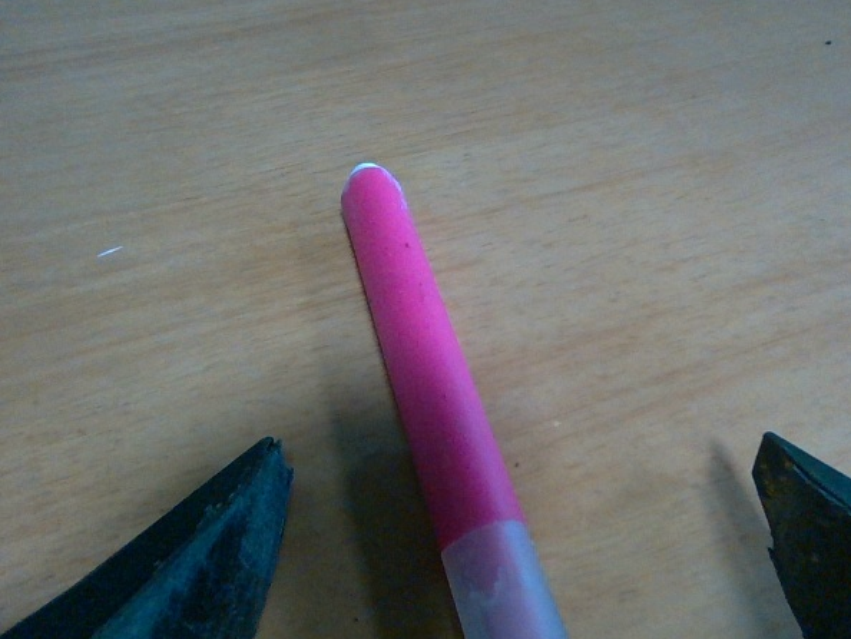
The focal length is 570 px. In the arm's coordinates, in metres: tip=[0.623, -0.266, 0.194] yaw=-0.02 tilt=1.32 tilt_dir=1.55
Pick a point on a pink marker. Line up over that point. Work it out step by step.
Pink marker: at (429, 370)
Spot straight below the gripper: (508, 469)
Error right in the image ≈ -0.014 m
Error up in the image ≈ 0.019 m
Image right, in the arm's axes = (cos(yaw), sin(yaw)) = (cos(-0.02), sin(-0.02)) = (1.000, -0.020)
Image up, in the arm's axes = (-sin(yaw), cos(yaw)) = (0.020, 1.000)
Move = error right × image right + error up × image up = -0.014 × (1.000, -0.020) + 0.019 × (0.020, 1.000) = (-0.014, 0.019) m
Goal = tip + move = (0.623, -0.266) + (-0.014, 0.019) = (0.609, -0.247) m
Distance to move = √((-0.014)² + 0.019²) = 0.024 m
Lined up already (within 0.02 m)? 0.024 ≥ 0.02, so no
